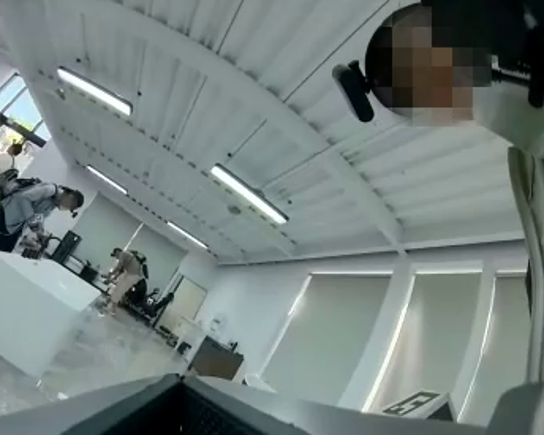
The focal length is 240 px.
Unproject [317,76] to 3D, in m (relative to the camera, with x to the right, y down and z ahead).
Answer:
(0.410, -1.111, 1.927)

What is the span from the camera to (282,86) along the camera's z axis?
6.905ft

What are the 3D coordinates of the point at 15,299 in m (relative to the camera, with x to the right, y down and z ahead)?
(-1.452, 0.437, 0.786)

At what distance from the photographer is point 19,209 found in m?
1.311

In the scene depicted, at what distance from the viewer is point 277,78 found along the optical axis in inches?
80.90

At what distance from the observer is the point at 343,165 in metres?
2.542

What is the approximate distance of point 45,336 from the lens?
0.845 m

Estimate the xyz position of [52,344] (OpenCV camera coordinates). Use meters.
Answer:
(-1.237, 0.732, 0.862)

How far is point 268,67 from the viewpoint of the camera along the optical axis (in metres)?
1.986

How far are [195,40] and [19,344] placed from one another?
276.3 cm

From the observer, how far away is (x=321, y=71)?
187.6 centimetres

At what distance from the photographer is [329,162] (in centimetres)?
246.5

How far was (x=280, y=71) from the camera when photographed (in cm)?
199.5
